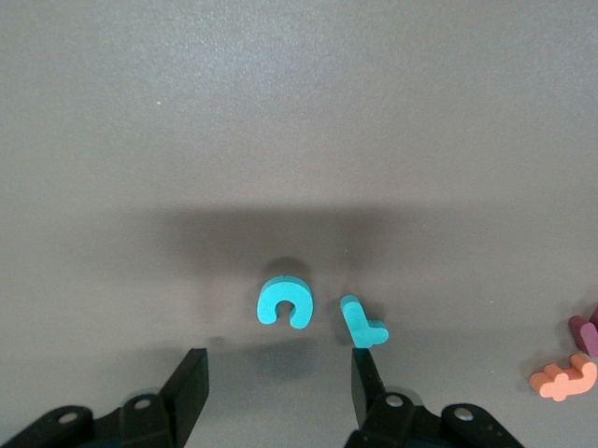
nearer to lens (pixel (37, 164) / pixel (248, 412)) = Pixel (37, 164)
depth at pixel (399, 130) = 155 millimetres
real distance pixel (37, 164) to pixel (402, 211) = 154 millimetres
camera depth of pixel (462, 209) = 166 millimetres
Euclidean pixel (399, 130)–pixel (248, 412) = 153 millimetres
pixel (279, 241) depth value = 162 millimetres
